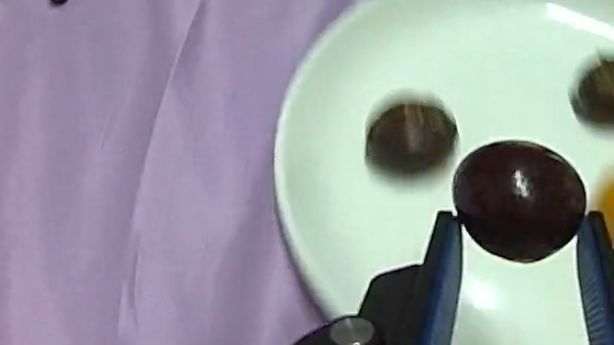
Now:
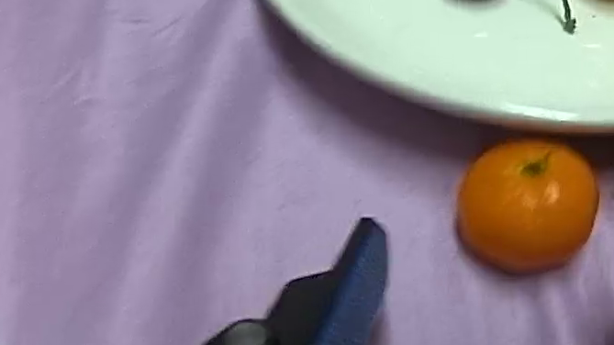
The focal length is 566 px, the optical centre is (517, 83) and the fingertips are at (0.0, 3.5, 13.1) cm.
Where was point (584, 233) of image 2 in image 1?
out of view
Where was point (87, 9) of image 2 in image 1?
[109, 228]
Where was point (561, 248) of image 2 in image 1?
out of view
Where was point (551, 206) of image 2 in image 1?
out of view
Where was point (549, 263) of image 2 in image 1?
out of view
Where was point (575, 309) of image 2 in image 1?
out of view
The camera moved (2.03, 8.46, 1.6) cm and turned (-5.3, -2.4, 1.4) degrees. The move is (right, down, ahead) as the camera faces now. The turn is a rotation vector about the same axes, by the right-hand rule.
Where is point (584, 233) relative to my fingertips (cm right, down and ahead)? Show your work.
In image 1: out of view, so can't triangulate
Depth by eye ≈ 14.8 cm
Right of the camera = (x − centre x) × depth / focal length = (584 − 517) × 14.8 / 566 = 1.8 cm
Down from the camera = (y − centre y) × depth / focal length = (233 − 83) × 14.8 / 566 = 3.9 cm
From the fingertips = (right, down, depth) − fingertips = (1.8, 3.9, 14.8) − (0.0, 3.5, 13.1) = (1.8, 0.4, 1.7) cm
Between the fingers? no
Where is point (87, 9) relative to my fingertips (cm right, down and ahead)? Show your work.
In image 1: (109, 228)
Lens distortion: too large to triangulate
Depth by eye ≈ 20.7 cm
Right of the camera ≈ -20.1 cm
Down from the camera ≈ -3.5 cm
From the fingertips = (right, down, depth) − fingertips = (-20.1, -3.5, 20.7) − (0.0, 3.5, 13.1) = (-20.1, -7.0, 7.6) cm
Between the fingers? no
